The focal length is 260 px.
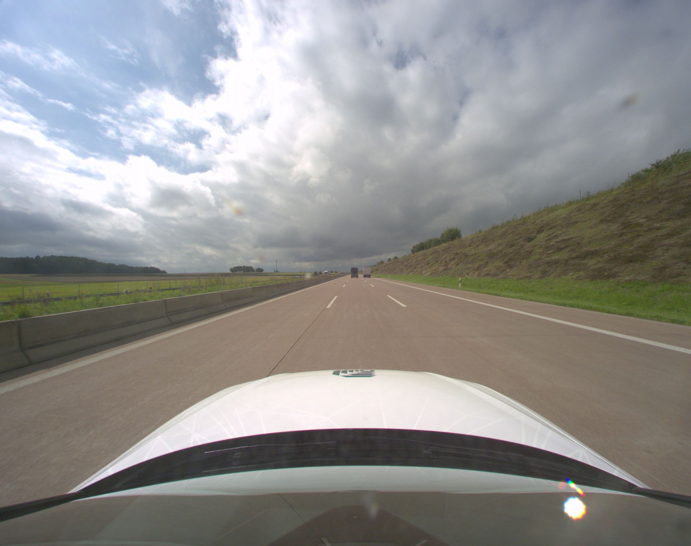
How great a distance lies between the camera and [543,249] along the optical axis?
24328mm

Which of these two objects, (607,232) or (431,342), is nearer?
(431,342)

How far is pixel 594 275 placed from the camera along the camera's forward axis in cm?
1570

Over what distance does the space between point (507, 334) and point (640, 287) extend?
11850 millimetres

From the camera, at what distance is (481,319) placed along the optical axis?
27.0 feet

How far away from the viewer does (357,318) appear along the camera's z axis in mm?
8762

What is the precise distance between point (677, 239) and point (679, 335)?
1295 cm

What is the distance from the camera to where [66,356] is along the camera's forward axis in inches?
200

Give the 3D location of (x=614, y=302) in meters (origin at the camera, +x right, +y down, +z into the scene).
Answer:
(11.98, 1.41, 11.75)

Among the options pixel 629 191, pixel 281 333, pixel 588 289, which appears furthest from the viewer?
pixel 629 191

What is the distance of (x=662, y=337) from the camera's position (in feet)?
19.1

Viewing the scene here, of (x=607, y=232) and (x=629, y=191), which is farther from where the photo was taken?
(x=629, y=191)

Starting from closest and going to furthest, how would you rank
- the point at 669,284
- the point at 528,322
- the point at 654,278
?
the point at 528,322
the point at 669,284
the point at 654,278

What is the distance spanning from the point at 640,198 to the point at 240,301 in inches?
1212

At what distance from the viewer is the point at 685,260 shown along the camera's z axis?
11999 mm

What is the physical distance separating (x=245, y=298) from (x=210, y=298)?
3361mm

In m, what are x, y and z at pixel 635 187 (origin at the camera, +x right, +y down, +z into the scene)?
(25.81, -7.53, 23.36)

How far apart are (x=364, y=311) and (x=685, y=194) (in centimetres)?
2326

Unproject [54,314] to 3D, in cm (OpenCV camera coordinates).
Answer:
(-594, 85, 519)

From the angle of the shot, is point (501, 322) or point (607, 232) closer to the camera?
point (501, 322)

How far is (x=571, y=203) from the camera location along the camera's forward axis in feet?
102

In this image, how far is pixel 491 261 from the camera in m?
31.2

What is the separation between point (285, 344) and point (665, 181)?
3154 cm
